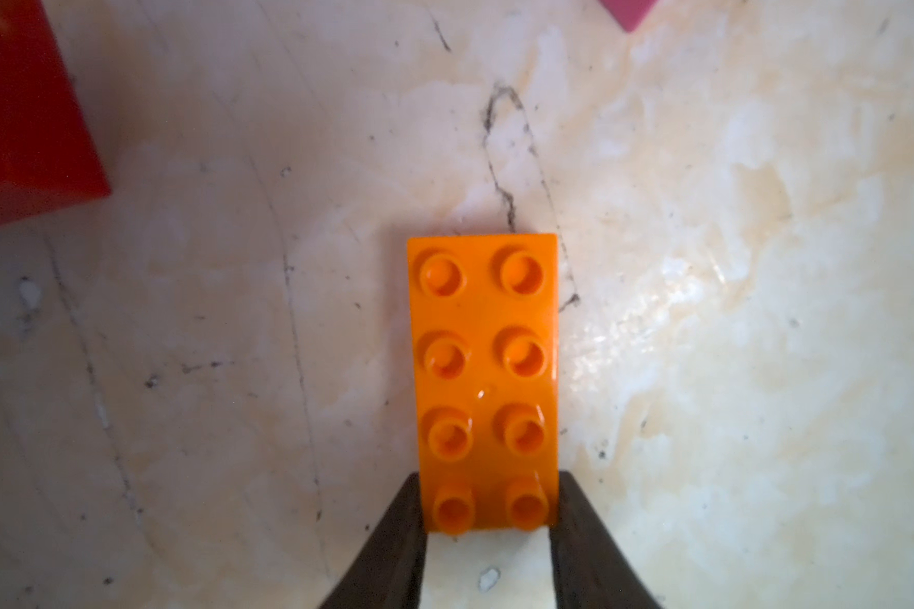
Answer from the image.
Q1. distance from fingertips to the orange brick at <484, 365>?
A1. 4.0cm

